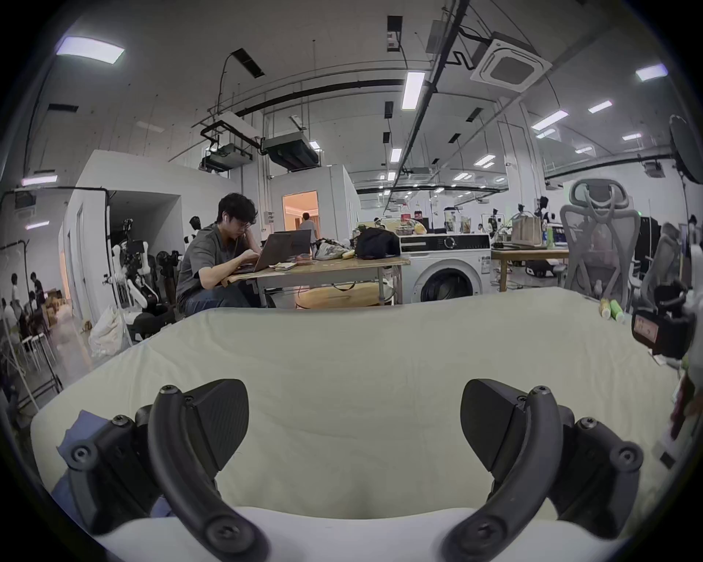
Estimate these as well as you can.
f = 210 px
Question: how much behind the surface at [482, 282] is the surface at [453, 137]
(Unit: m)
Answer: 4.78

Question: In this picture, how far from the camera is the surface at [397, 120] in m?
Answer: 5.41

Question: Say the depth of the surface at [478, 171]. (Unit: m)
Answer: 6.10

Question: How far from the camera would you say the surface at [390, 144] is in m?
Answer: 6.02

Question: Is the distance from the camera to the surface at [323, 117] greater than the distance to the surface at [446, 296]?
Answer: yes

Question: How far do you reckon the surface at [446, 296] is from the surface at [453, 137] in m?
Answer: 7.84

